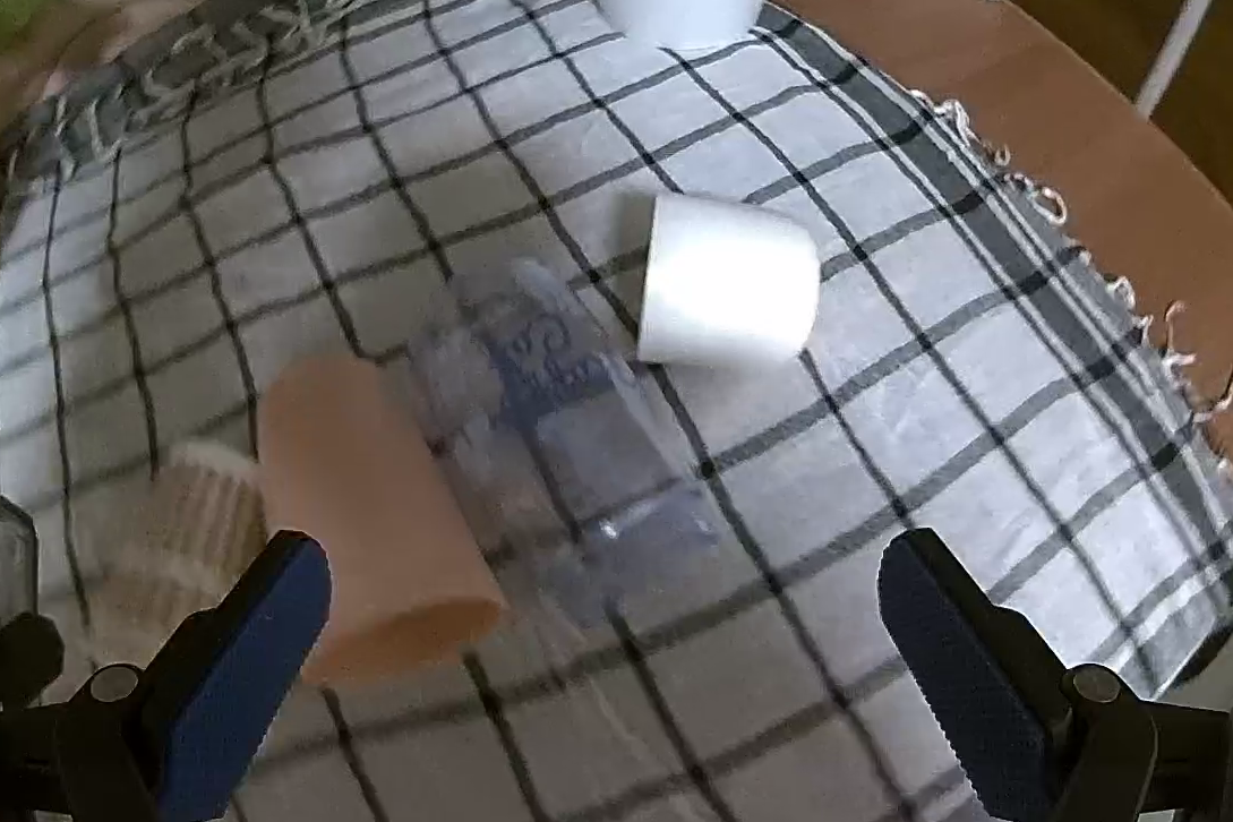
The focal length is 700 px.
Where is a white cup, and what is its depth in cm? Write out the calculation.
Position in the image: (734, 273)
Opposite edges: (722, 366), (741, 204)
Size in the image = √((741 - 722)² + (366 - 204)²) = 163 px
Physical size ≈ 6.1 cm
Depth = focal length × physical size / size in the image = 700 × 6.1 / 163 = 26.2 cm
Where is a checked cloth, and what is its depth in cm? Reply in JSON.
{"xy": [633, 820], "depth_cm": 20.3}
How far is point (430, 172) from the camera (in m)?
0.36
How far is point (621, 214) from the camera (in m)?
0.34
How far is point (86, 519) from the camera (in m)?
0.27
